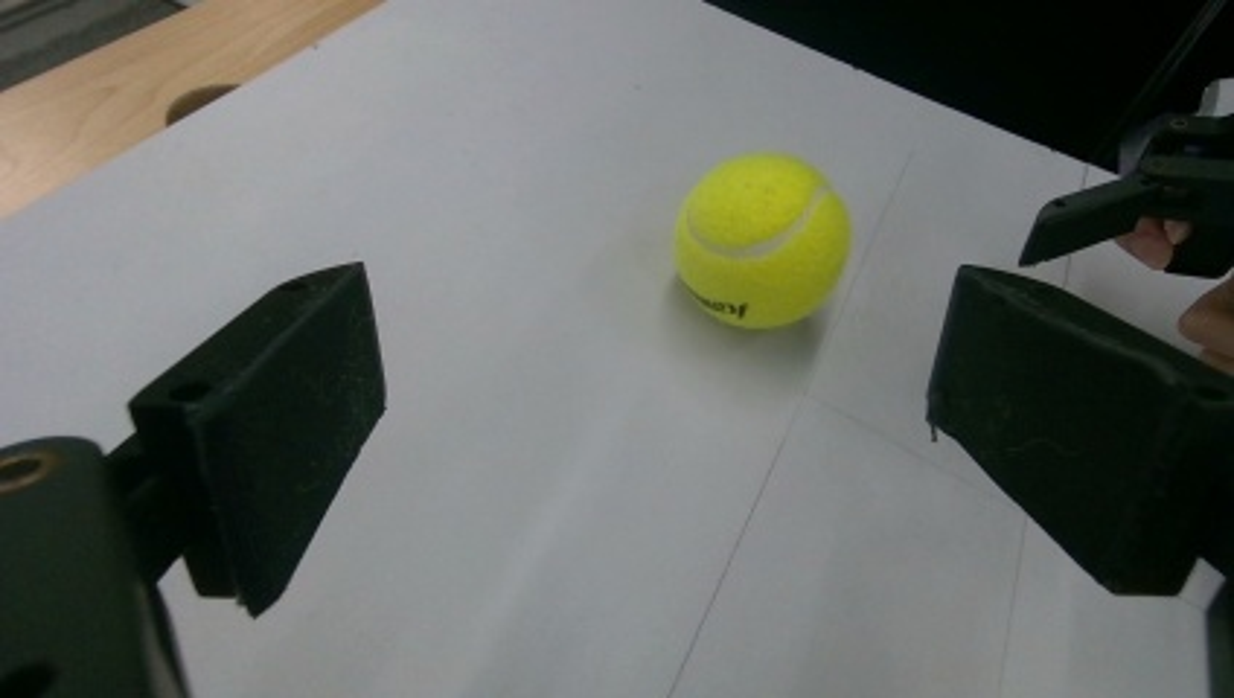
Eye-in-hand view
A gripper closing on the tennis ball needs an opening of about sixty-two millimetres.
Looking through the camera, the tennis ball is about two hundred sixteen millimetres away.
